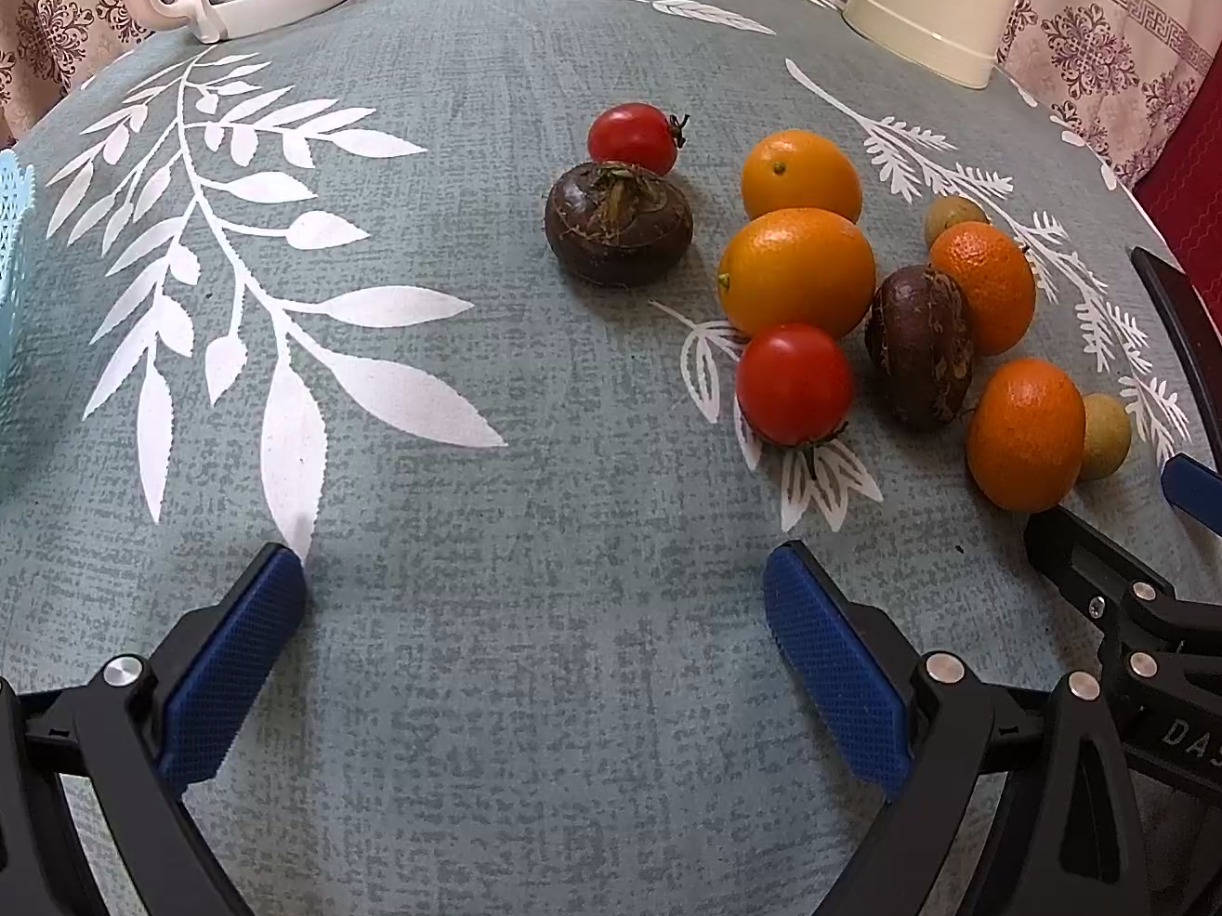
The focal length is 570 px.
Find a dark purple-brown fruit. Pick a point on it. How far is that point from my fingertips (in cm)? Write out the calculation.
Where the fingertips would meet: at (528, 540), depth: about 13.1 cm
Dark purple-brown fruit: at (620, 224), depth: about 14.1 cm
Forward = object depth - fingertip depth = 14.1 - 13.1 = 1.0 cm
Right of the fingertips: about 2.3 cm
Down from the fingertips: about -7.7 cm
Distance = sqrt(forward^2 + right^2 + down^2) = sqrt(1.0^2 + 2.3^2 + (-7.7)^2) = 8.1 cm
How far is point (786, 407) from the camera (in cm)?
11.3
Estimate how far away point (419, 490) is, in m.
0.122
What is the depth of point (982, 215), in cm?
14.5
